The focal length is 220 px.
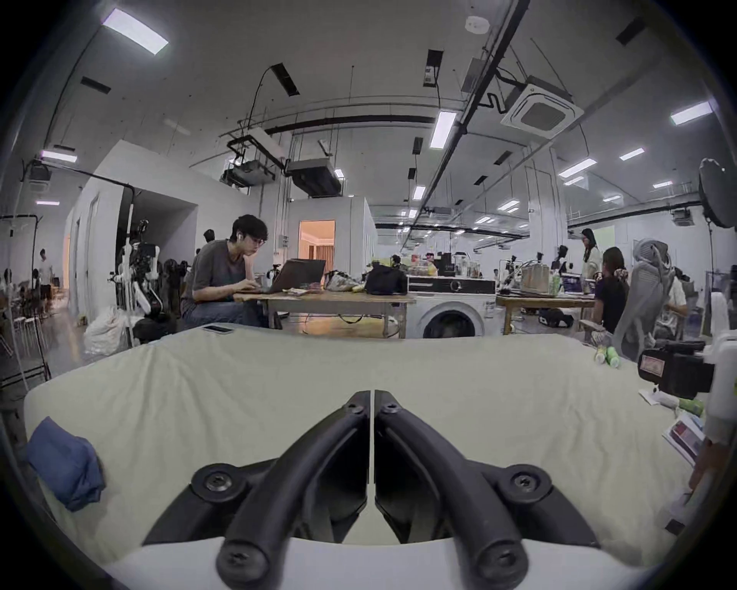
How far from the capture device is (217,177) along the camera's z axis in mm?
4289

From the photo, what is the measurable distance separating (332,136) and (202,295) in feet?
21.259

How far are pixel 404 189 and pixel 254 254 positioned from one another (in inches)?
289.37

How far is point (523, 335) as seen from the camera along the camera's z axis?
0.962 meters

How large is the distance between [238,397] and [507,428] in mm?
568

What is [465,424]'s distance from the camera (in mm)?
354

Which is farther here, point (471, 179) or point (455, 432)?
point (471, 179)

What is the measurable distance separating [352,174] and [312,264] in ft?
23.421

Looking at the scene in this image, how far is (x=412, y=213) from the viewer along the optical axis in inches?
307.04

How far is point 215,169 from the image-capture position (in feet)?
13.811

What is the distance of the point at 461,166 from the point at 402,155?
2.278 m

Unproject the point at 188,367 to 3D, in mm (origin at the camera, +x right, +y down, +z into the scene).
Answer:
(-528, 211, 475)

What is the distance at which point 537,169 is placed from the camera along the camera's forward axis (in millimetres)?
4583

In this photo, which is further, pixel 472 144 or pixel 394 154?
pixel 394 154

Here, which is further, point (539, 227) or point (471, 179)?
point (471, 179)

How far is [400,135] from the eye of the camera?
543.2cm

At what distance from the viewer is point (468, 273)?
1.354m

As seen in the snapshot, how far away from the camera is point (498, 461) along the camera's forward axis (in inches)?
9.48

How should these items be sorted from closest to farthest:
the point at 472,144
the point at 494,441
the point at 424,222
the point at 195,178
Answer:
the point at 494,441, the point at 195,178, the point at 472,144, the point at 424,222

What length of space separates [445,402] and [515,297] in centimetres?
112.2

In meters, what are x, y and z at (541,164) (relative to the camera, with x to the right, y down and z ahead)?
(5.250, -4.002, 4.491)

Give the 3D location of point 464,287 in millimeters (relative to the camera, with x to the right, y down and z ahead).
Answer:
(586, -48, 1257)

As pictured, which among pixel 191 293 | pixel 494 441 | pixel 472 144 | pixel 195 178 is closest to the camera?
pixel 494 441
